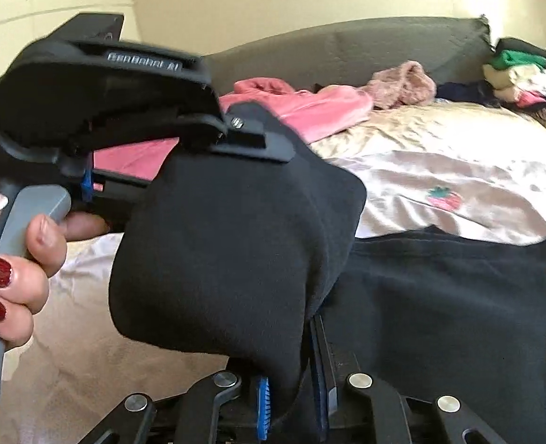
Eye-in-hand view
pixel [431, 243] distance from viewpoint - 252 mm.
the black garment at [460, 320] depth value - 161 mm.
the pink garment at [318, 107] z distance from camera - 940 mm.
